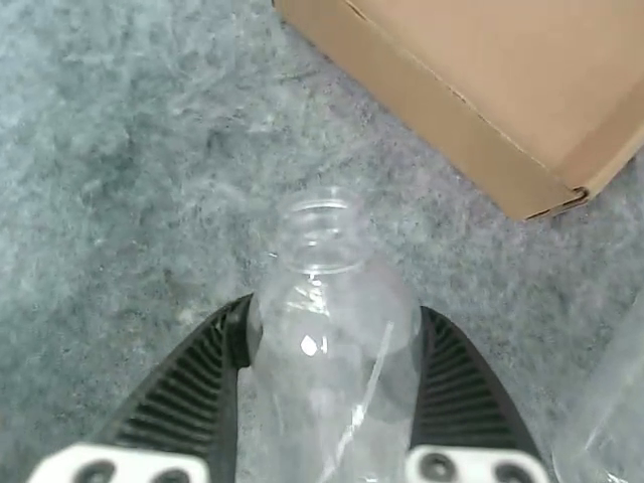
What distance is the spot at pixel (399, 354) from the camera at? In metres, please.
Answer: 0.115 metres
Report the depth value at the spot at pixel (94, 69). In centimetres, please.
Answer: 21.4 centimetres
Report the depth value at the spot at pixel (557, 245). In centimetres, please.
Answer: 20.3 centimetres
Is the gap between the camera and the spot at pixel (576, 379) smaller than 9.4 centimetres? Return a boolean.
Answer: false
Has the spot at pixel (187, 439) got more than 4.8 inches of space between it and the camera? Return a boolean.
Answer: false
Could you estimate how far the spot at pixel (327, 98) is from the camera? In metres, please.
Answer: 0.211 metres
